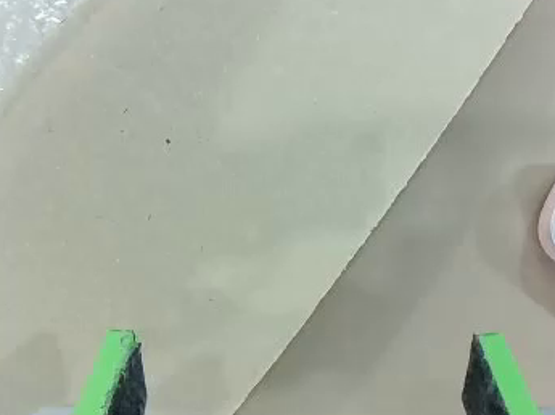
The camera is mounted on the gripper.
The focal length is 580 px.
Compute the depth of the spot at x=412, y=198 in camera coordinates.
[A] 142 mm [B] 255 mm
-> B
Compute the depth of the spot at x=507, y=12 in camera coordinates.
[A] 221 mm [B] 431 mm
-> A
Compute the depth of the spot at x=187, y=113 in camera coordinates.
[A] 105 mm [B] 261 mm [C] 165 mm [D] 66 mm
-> C
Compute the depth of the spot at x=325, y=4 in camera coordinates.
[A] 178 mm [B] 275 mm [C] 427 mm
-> A
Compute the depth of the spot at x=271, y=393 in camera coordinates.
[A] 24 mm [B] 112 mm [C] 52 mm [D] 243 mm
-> D
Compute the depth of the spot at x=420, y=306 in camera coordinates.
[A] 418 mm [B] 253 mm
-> B
